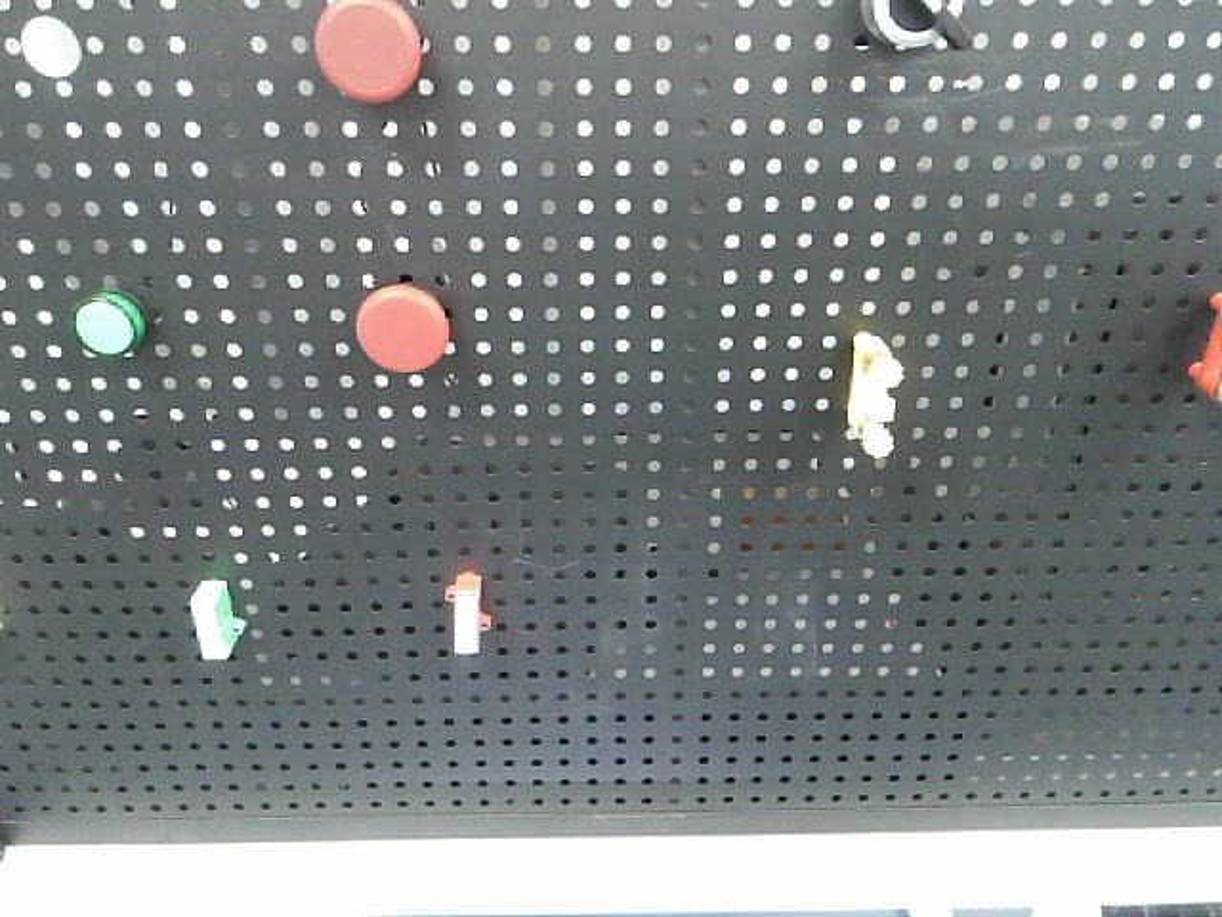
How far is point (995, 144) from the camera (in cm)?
39.4
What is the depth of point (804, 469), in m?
0.46
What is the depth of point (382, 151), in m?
0.39
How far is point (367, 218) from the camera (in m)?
0.40
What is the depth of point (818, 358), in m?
0.43
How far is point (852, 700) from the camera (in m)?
0.52
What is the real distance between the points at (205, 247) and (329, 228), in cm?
5.6
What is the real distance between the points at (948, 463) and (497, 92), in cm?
27.0
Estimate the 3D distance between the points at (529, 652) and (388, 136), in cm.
26.8
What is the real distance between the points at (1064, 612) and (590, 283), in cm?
30.7
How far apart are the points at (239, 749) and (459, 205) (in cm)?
33.8
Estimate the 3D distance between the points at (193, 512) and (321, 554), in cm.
6.5
